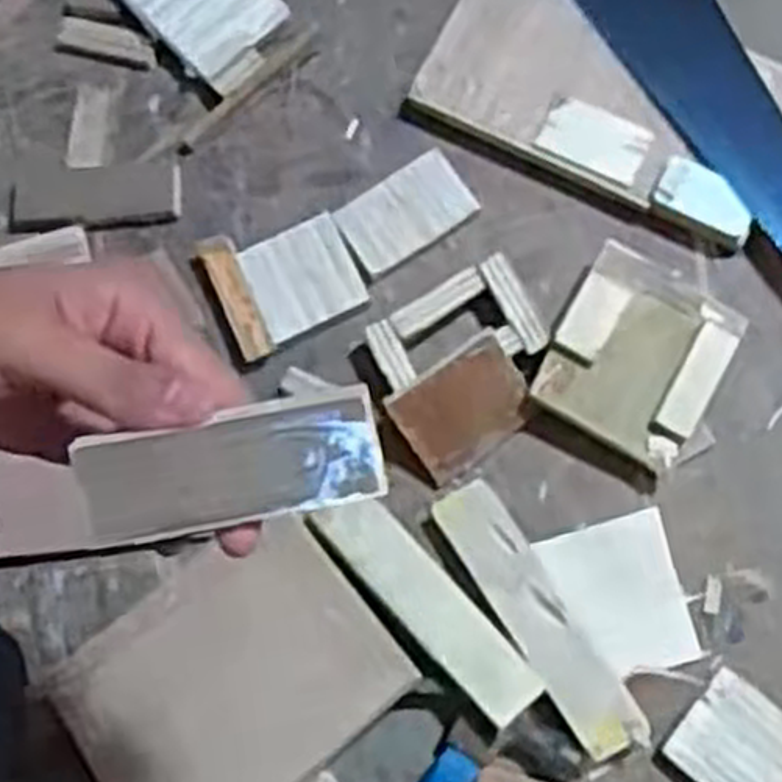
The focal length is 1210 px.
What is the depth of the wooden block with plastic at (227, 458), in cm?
37.6
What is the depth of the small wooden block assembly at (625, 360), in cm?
67.7
